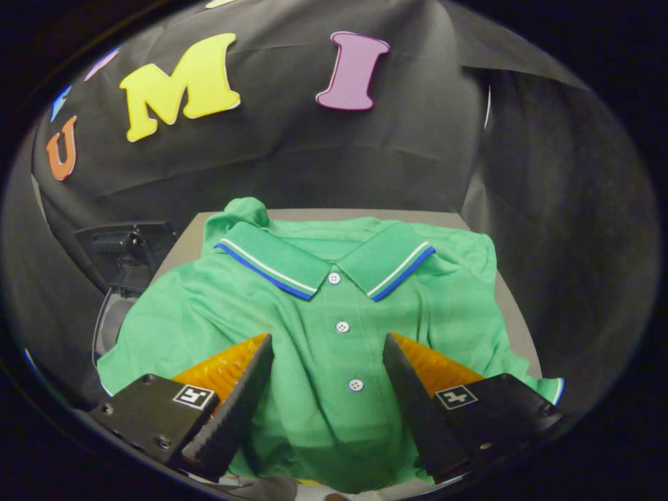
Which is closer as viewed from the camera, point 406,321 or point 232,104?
point 406,321

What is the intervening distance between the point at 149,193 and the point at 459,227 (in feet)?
2.654

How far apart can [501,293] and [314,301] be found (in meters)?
0.173

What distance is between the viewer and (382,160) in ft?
1.772

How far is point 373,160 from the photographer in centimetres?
54.2

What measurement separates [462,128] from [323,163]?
1.317ft

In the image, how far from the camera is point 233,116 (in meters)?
0.401

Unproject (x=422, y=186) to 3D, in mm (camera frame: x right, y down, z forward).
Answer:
(258, -215, 599)

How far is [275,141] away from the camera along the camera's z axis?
0.481 m

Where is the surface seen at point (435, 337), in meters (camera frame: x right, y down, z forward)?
(0.067, 0.066, 0.127)

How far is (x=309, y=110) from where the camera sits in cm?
42.4

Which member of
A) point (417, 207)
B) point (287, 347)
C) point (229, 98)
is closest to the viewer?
point (287, 347)

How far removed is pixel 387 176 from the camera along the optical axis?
1.895 ft

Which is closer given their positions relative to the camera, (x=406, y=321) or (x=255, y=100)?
(x=406, y=321)

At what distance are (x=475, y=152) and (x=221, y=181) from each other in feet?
2.345

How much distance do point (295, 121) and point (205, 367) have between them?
1.814 ft

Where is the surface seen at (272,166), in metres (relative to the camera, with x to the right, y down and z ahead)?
(-0.162, -0.254, 0.539)

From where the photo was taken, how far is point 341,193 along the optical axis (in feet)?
2.053

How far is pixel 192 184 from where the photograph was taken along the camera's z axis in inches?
20.82

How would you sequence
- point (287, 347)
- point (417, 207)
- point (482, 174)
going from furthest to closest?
point (417, 207) → point (482, 174) → point (287, 347)

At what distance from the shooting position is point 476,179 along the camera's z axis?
1.643ft

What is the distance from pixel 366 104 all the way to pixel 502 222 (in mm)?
473
